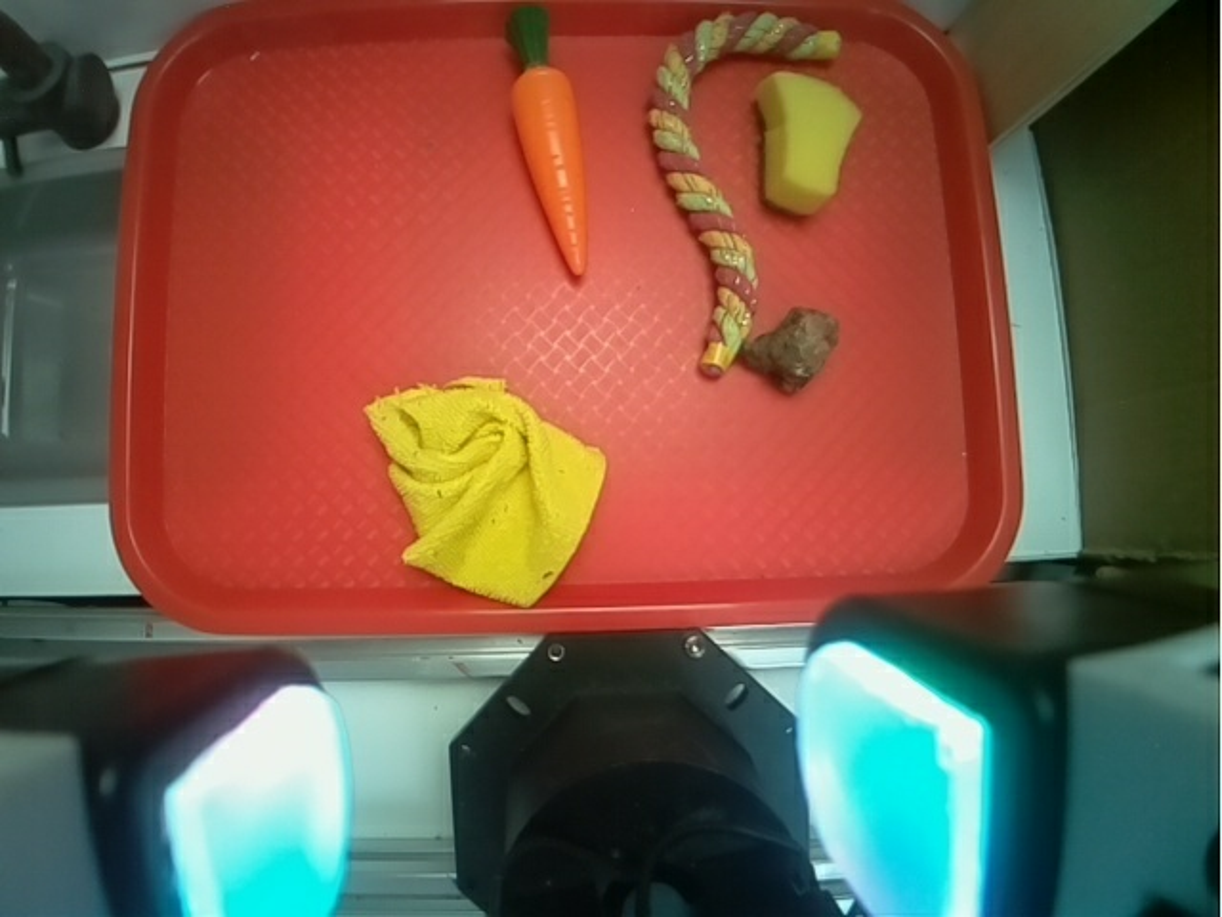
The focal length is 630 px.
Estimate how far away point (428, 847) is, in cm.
27.7
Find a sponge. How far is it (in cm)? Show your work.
Location: (802, 144)
Opposite edges: (773, 208), (818, 80)
Size in the image = sqrt((818 - 773)^2 + (208 - 80)^2) = 136 px
True size: about 5.9 cm
Distance = focal length * true size / size in the image = 630 * 5.9 / 136 = 27.3 cm
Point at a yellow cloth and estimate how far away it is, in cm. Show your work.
Location: (487, 488)
Opposite edges: (375, 434), (585, 534)
Size in the image = sqrt((585 - 375)^2 + (534 - 434)^2) = 233 px
True size: about 10.2 cm
Distance = focal length * true size / size in the image = 630 * 10.2 / 233 = 27.6 cm
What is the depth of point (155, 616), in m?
0.28
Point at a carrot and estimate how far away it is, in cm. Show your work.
Location: (550, 140)
Opposite edges: (522, 145), (578, 136)
Size in the image = sqrt((578 - 522)^2 + (145 - 136)^2) = 57 px
True size: about 2.6 cm
Distance = focal length * true size / size in the image = 630 * 2.6 / 57 = 28.7 cm
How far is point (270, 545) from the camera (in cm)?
28.0
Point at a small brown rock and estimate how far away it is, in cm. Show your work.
Location: (797, 344)
Opposite edges: (768, 379), (813, 310)
Size in the image = sqrt((813 - 768)^2 + (379 - 310)^2) = 82 px
True size: about 3.5 cm
Distance = focal length * true size / size in the image = 630 * 3.5 / 82 = 26.9 cm
